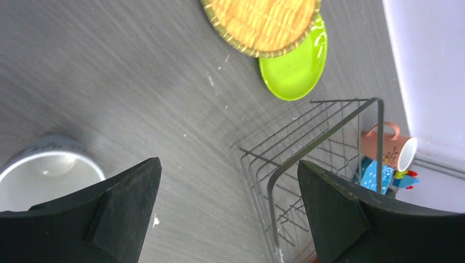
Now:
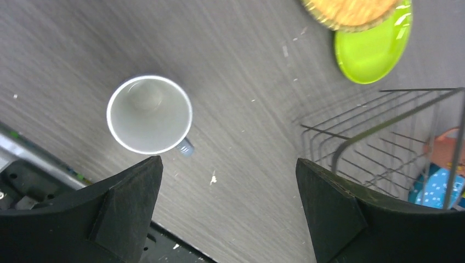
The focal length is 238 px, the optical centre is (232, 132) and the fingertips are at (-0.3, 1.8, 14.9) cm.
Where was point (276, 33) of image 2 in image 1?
[198, 65]
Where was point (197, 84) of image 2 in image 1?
[118, 130]
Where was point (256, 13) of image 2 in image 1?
[173, 49]
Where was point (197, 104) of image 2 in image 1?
[121, 151]
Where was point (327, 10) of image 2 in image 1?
[245, 39]
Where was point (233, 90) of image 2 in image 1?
[161, 129]
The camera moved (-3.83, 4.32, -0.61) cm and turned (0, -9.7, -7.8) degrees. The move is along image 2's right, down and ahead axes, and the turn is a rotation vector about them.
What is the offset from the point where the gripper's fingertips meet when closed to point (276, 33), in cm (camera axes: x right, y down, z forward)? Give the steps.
Match in image 1: (198, 65)
Lens distortion: small
Without the rotation = (198, 65) rotated by (0, 9.7, 7.8) degrees = (248, 64)
Parallax in y = 64 - 33 = 31 px
Pixels from centre = 64 - 132 = -68 px
Depth = (focal length × move down - pixels from centre × move ahead) / parallax = (238 × 4.32 - (-68) × (-0.61)) / 31 = (1028.16 - 41.48) / 31 = 986.68 / 31 = 31.8 cm
Right of the camera = (x - centre x) × depth / focal length = (276 - 232) × 31.8 / 238 = 5.9 cm
Down from the camera = (y - centre y) × depth / focal length = (33 - 132) × 31.8 / 238 = -13.2 cm
From the fingertips = (right, down, depth) - fingertips = (5.9, -13.2, 31.8) - (-0.3, 1.8, 14.9) = (6.2, -15.0, 16.9) cm
Would closing now pinch that exact spot? no
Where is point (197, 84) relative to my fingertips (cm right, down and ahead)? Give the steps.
Match in image 1: (118, 130)
Lens distortion: small
Without the rotation = (118, 130) rotated by (0, 9.7, 7.8) degrees = (165, 118)
Parallax in y = 118 - 84 = 34 px
Pixels from centre = 118 - 132 = -14 px
Depth = (focal length × move down - pixels from centre × move ahead) / parallax = (238 × 4.32 - (-14) × (-0.61)) / 34 = (1028.16 - 8.54) / 34 = 1019.62 / 34 = 30.0 cm
Right of the camera = (x - centre x) × depth / focal length = (197 - 232) × 30.0 / 238 = -4.4 cm
Down from the camera = (y - centre y) × depth / focal length = (84 - 132) × 30.0 / 238 = -6.1 cm
From the fingertips = (right, down, depth) - fingertips = (-4.4, -6.1, 30.0) - (-0.3, 1.8, 14.9) = (-4.1, -7.9, 15.1) cm
Would closing now pinch that exact spot? no
